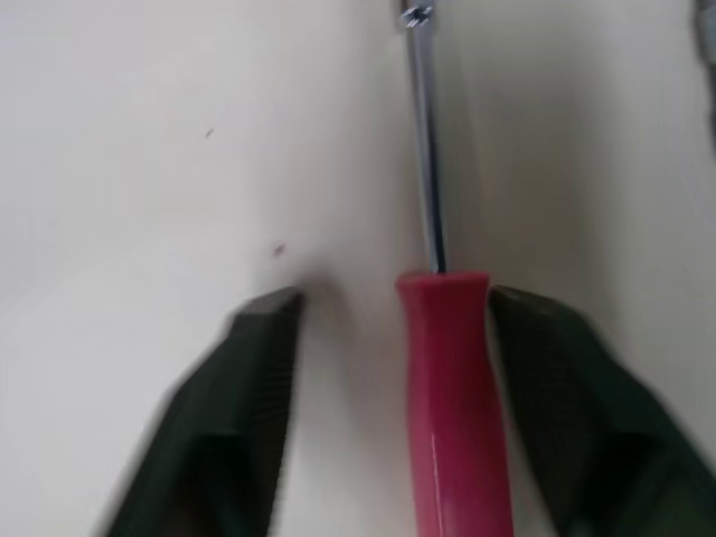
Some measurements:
From where this photo was taken, how far away is the spot at pixel (471, 301) in mm? Just the number.

95

The spot at pixel (461, 100) and the red handle at (454, 392): distance in mm? Just the number.

65

